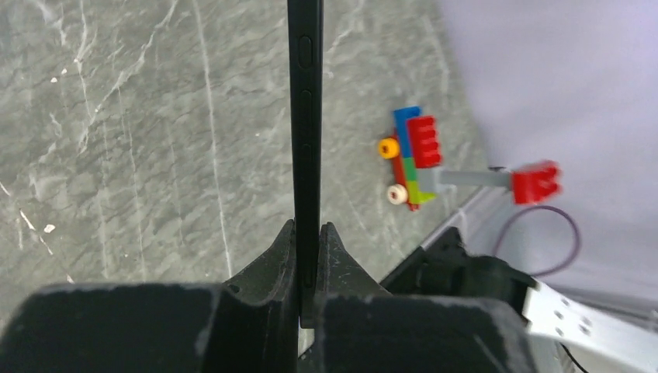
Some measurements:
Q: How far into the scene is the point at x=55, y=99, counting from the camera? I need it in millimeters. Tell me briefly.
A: The point at x=55, y=99 sits 274 mm from the camera.
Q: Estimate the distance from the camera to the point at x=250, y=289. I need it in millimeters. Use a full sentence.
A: In this image, the depth of the point at x=250, y=289 is roughly 75 mm.
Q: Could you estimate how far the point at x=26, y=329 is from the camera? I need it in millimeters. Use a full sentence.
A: The camera sees the point at x=26, y=329 at a depth of 32 mm.
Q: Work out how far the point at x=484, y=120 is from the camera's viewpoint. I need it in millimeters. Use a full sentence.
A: From the lens, the point at x=484, y=120 is about 618 mm away.
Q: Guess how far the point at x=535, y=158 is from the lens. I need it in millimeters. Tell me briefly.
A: The point at x=535, y=158 is at a depth of 589 mm.
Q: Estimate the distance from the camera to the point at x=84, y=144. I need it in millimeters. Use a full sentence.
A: The point at x=84, y=144 lies at roughly 284 mm from the camera.
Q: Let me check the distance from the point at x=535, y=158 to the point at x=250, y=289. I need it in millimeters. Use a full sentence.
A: The actual distance between the point at x=535, y=158 and the point at x=250, y=289 is close to 647 mm.
